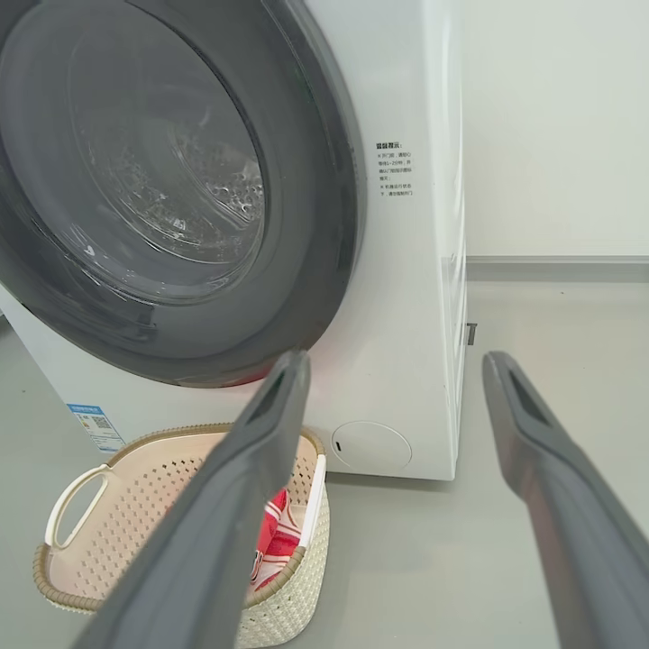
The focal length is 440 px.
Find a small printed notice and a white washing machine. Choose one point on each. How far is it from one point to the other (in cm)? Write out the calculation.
Small printed notice: at (397, 165), depth: about 37.0 cm
White washing machine: at (187, 151), depth: about 43.8 cm
Offset in the image plane: about 20.9 cm
Depth offset = 43.8 - 37.0 = 6.8 cm
Distance = sqrt(offset in the image plane^2 + depth offset^2) = sqrt(20.9^2 + 6.8^2) = 22.0 cm
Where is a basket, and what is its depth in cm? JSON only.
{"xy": [148, 471], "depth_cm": 58.0}
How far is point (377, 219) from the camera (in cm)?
40.0
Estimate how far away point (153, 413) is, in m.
0.628
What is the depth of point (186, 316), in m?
0.485
